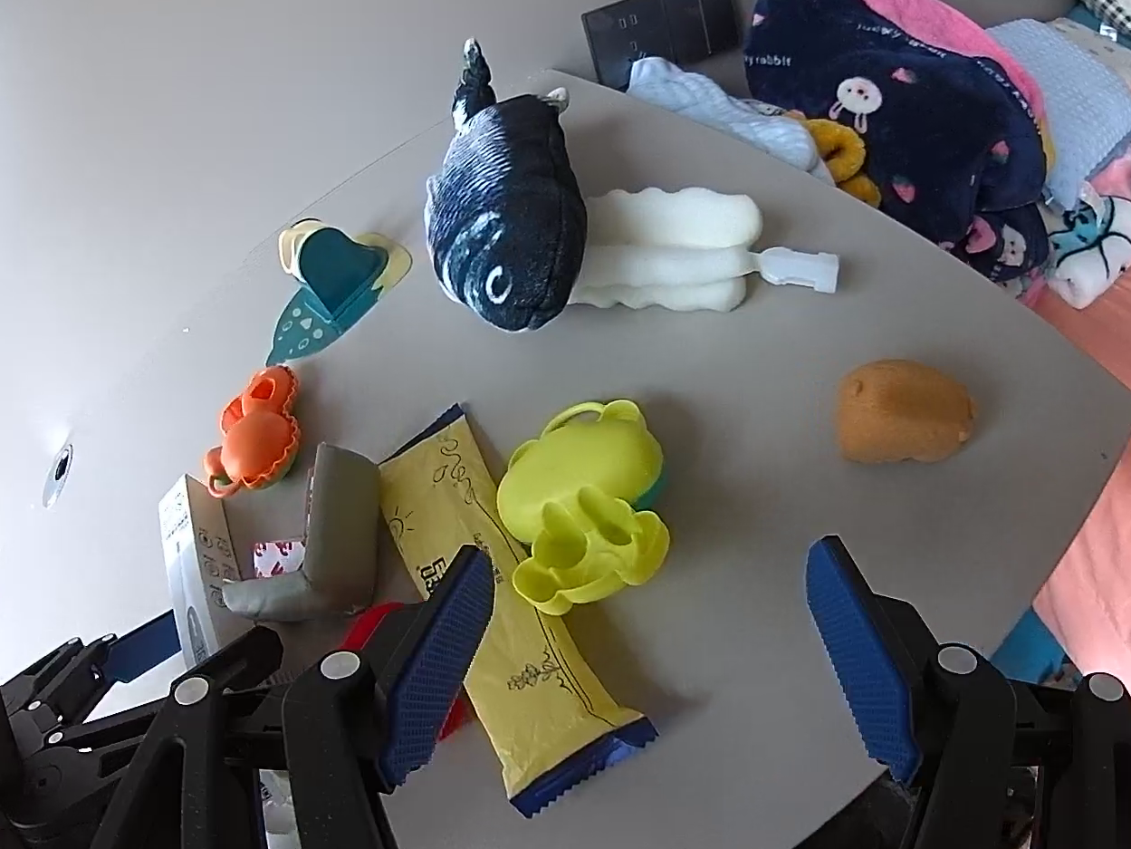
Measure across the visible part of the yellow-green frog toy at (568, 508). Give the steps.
Actual size ≈ 4.9 cm
Edge pixels: (502, 522), (658, 491)
Apparent size = √((658 - 502)² + (522 - 491)²) = 159 px
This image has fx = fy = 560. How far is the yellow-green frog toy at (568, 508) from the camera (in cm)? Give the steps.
Depth = focal length × actual size / apparent size = 560 × 4.9 / 159 = 17.3 cm
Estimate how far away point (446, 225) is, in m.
0.205
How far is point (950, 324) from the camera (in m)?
0.200
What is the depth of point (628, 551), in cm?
14.9
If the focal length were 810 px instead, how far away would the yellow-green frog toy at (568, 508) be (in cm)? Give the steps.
Depth = focal length × actual size / apparent size = 810 × 4.9 / 159 = 25.0 cm
